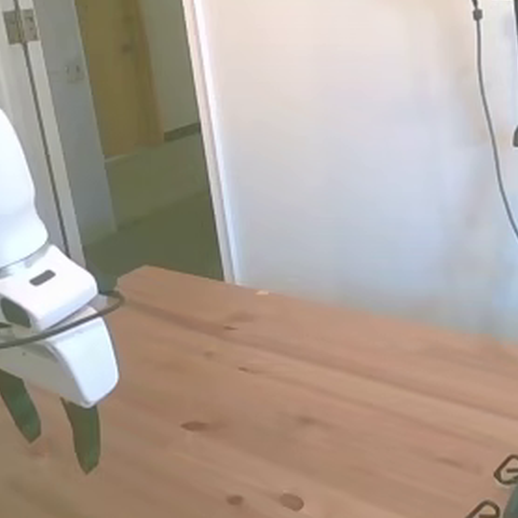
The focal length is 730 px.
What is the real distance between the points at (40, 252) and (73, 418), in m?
0.153
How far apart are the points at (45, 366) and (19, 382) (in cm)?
10.6
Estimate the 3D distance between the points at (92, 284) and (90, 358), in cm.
6.0
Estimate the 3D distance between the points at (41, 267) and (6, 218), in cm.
5.4
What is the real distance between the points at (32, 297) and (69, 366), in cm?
6.3
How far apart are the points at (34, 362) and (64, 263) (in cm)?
9.2
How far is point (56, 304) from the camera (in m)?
0.582
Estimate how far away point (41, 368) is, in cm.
63.0
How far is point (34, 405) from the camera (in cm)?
72.8
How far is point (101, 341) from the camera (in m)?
0.607
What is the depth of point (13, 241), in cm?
59.7
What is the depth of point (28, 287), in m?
0.594
